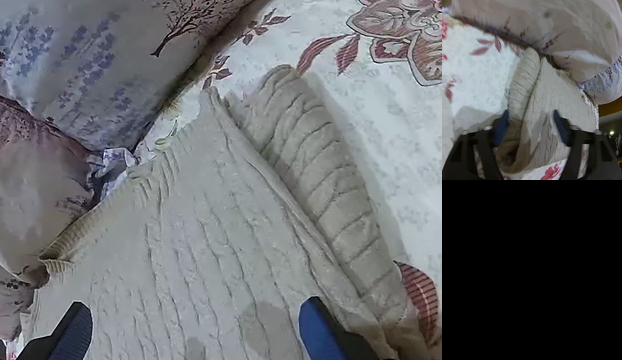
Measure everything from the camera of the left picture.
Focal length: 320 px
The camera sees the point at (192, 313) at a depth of 16 centimeters.
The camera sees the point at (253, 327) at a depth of 13 centimeters.
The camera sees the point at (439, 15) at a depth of 13 centimeters.
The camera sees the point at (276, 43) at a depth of 22 centimeters.
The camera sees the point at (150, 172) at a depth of 27 centimeters.
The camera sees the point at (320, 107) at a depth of 16 centimeters.
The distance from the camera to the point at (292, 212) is 14 centimeters.
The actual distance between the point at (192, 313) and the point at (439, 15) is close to 21 centimeters.
